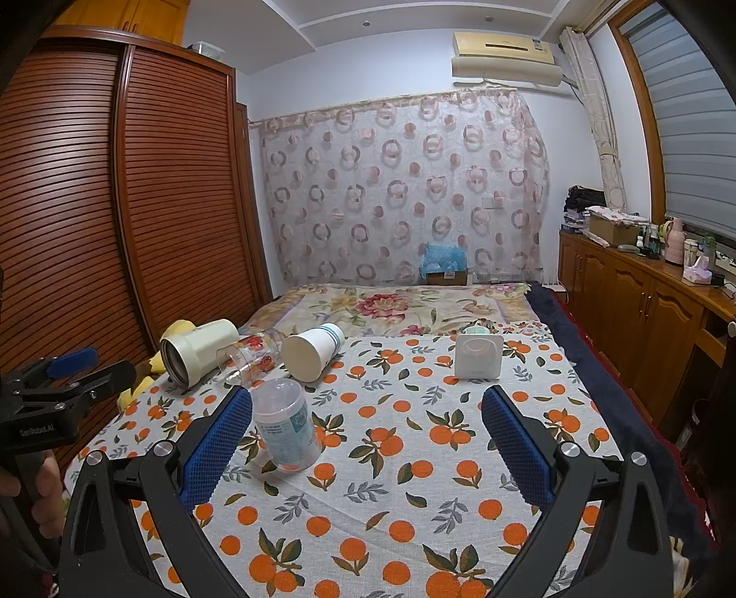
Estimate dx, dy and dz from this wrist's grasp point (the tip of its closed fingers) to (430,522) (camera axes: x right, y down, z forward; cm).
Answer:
(5.1, 13.8, 5.0)

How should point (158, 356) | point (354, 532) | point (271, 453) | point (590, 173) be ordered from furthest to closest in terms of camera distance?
point (590, 173), point (158, 356), point (271, 453), point (354, 532)

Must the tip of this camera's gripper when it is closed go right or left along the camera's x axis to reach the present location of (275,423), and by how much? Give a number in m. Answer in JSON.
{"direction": "left", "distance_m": 0.081}

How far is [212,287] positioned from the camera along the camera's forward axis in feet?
3.766

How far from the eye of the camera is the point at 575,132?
1473 mm

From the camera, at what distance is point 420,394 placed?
341 millimetres

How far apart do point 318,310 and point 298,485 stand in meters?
1.162

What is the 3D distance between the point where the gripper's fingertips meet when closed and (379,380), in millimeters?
258

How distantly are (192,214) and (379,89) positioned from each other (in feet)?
5.704

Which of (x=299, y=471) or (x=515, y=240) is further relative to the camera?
(x=515, y=240)

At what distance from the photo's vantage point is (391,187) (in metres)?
2.043

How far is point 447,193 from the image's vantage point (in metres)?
1.969

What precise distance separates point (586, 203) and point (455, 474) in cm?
214.0

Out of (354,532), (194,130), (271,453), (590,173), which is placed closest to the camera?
(354,532)

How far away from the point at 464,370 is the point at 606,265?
156.7 cm

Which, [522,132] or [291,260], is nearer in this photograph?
[522,132]

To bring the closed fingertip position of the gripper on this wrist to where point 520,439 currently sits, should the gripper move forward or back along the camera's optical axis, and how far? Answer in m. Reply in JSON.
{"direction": "back", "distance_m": 0.056}

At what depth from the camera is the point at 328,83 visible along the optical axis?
70.42 inches

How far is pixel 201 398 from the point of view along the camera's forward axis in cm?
36.6

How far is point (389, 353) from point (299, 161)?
2.174m

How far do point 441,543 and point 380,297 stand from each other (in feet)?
4.377

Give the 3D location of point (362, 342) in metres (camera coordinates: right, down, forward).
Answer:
(-0.008, 0.058, 0.486)

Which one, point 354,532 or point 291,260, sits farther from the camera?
point 291,260

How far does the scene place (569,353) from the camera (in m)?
0.797

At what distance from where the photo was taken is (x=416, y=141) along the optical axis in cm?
186.1

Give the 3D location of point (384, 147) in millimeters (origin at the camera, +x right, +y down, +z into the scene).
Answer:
(132, -1241, 1928)

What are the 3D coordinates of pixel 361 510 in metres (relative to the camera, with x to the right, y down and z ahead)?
(-0.005, 0.173, 0.199)
